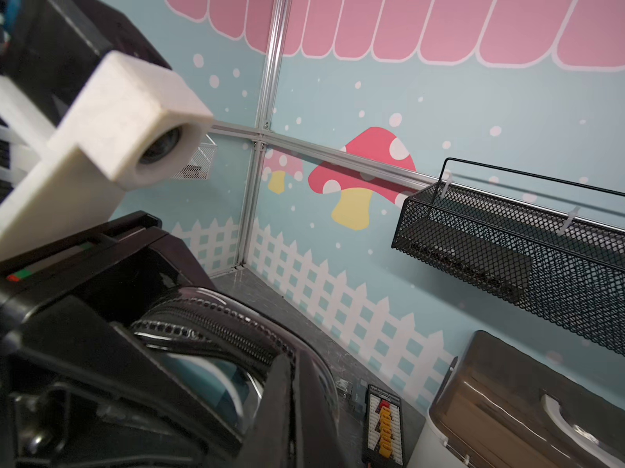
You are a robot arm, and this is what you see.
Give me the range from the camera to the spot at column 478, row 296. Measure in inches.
approx. 20.9 in
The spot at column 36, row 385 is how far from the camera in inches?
approx. 2.8 in
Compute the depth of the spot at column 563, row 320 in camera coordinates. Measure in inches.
approx. 13.1 in
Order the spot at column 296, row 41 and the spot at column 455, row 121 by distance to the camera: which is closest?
the spot at column 455, row 121
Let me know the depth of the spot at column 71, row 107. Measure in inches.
approx. 2.5 in
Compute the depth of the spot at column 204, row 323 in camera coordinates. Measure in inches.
approx. 3.8 in
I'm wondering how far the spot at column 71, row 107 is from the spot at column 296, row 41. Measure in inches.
approx. 31.7 in
